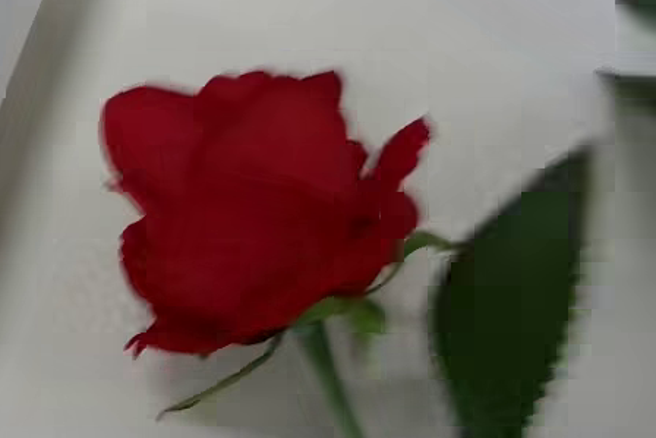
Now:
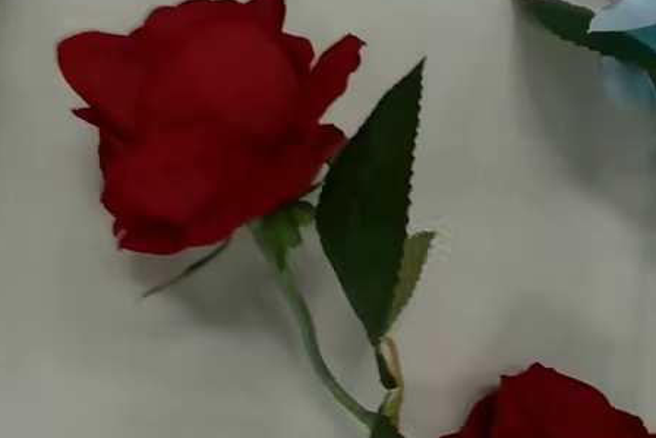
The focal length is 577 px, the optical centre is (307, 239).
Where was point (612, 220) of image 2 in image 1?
out of view
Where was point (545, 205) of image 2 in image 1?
out of view
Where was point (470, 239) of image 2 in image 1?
[584, 371]
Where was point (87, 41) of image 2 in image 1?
moved
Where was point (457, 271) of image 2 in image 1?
[567, 413]
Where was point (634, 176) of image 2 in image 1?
out of view
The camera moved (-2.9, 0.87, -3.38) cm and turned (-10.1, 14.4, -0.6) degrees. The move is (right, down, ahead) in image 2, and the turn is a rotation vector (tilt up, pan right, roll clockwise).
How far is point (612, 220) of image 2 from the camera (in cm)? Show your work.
In image 1: out of view, so can't triangulate
Estimated depth ~ 27.1 cm
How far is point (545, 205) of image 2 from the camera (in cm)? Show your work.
In image 1: out of view, so can't triangulate
Estimated depth ~ 25.9 cm
